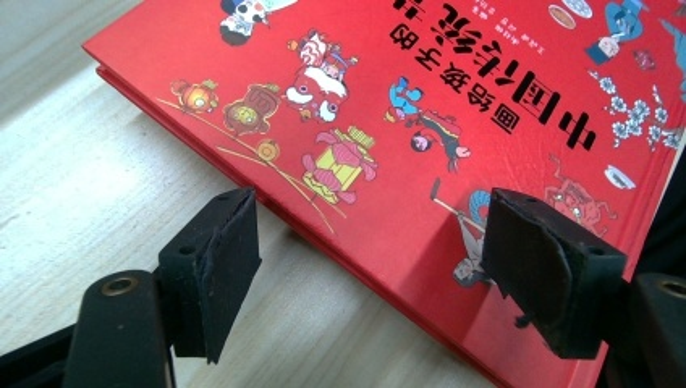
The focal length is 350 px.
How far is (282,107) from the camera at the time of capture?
0.304ft

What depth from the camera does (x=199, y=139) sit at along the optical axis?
8.6 cm

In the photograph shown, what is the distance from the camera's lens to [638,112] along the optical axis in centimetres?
13.6

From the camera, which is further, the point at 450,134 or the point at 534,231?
the point at 450,134

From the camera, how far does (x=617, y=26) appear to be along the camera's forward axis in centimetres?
14.8

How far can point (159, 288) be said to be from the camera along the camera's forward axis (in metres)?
0.063

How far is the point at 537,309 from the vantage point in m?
0.071

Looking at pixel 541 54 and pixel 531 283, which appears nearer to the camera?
pixel 531 283

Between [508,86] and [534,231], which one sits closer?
[534,231]

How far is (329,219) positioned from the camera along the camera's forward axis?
3.43 inches

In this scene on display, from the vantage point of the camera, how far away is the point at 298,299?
117 mm

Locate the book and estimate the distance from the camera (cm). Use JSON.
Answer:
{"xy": [452, 122], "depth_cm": 11.5}

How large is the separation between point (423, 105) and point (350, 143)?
0.033 meters

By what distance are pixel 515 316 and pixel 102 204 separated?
0.129m

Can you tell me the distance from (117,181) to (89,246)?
2.2cm

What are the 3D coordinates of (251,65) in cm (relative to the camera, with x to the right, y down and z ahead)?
(-2.4, -3.4, 9.4)

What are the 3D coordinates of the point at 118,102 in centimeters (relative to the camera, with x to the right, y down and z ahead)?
(-8.0, -3.3, 12.5)
